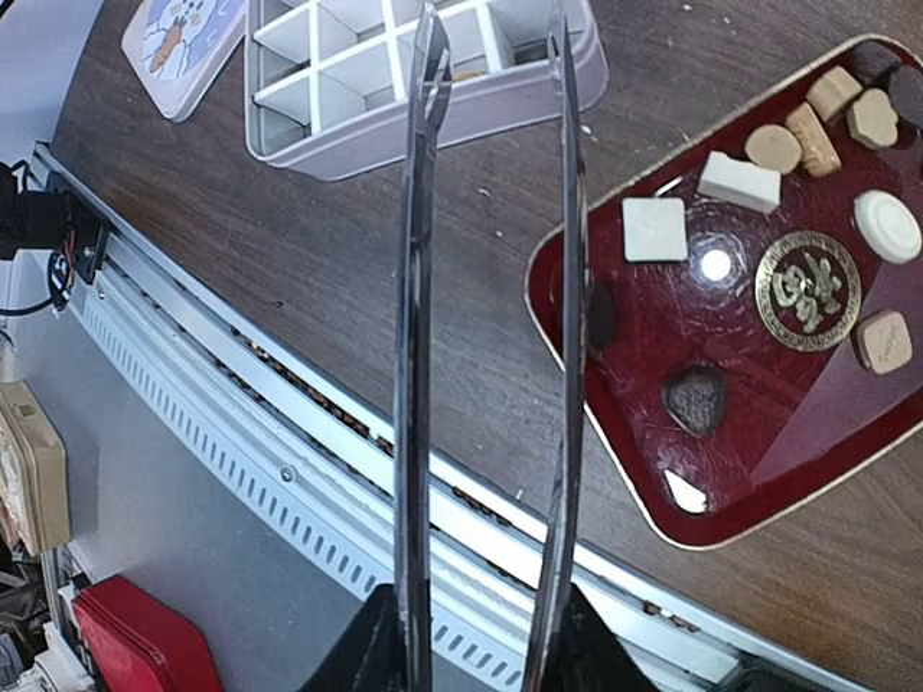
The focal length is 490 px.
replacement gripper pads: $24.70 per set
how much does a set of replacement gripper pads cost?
a set costs $24.70.
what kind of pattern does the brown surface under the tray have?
wood grain
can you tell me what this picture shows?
a gripper's two long fingers over a dark wooden surface, with a shiny red tray holding small beige, white and dark pieces, and a pale box split into compartments.
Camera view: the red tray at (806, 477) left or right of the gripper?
right
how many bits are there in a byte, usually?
eight bits
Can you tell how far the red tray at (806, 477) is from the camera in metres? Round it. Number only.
0.19
